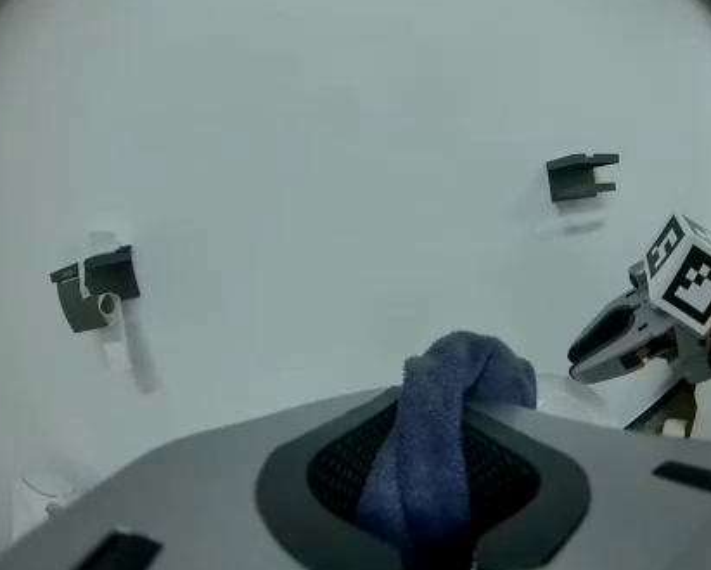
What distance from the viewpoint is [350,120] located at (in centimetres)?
45.9

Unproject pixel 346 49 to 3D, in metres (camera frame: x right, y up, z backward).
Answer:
(-0.043, 0.481, -0.427)

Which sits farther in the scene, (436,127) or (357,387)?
(357,387)

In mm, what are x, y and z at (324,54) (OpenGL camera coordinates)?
(-88, 464, -430)

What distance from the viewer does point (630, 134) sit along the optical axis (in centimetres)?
43.9

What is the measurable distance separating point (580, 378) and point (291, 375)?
0.513 metres

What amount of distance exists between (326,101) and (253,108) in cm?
14.5

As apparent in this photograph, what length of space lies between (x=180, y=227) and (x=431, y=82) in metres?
0.594

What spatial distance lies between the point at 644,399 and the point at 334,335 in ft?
4.126

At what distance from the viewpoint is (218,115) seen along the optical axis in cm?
45.2

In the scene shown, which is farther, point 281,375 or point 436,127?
point 281,375

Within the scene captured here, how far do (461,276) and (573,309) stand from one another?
35.9 cm

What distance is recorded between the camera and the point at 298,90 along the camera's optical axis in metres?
0.446

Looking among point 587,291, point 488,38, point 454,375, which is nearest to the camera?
point 454,375

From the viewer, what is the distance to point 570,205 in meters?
0.488

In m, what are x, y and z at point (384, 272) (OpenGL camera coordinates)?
(0.057, 0.024, -0.514)

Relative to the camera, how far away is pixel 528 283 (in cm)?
52.3

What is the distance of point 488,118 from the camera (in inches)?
17.85

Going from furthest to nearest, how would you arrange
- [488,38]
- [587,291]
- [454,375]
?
[587,291] > [488,38] > [454,375]

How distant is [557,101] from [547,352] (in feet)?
2.197

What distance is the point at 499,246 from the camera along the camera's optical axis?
0.507 m

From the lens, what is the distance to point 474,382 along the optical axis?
9.9cm

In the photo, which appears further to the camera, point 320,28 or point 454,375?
point 320,28
